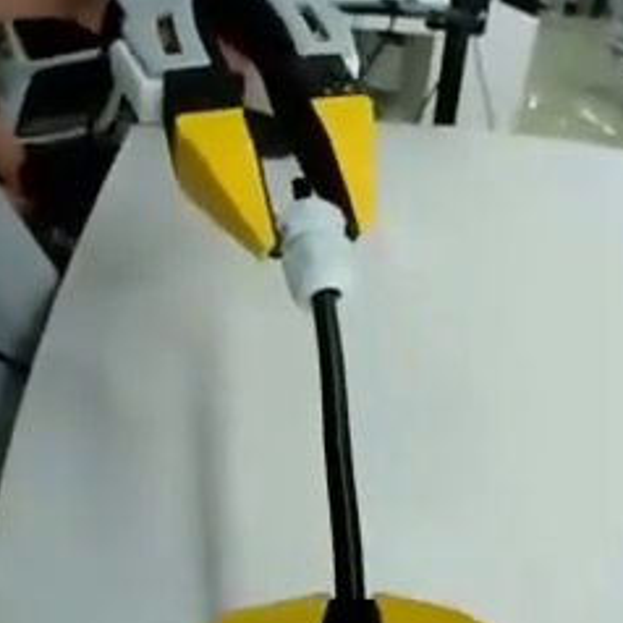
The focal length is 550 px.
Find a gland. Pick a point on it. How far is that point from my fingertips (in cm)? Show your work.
Where the fingertips would meet: at (343, 580), depth ≈ 12.5 cm
Gland: at (312, 252), depth ≈ 14.9 cm
Forward = object depth - fingertip depth = 14.9 - 12.5 = 2.4 cm
Right of the fingertips ≈ -0.8 cm
Down from the fingertips ≈ -8.2 cm
Straight-line distance = √(forward² + right² + down²) = √(2.4² + (-0.8)² + (-8.2)²) = 8.6 cm
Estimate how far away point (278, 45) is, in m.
0.185
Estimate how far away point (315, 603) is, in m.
0.099
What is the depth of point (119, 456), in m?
0.239
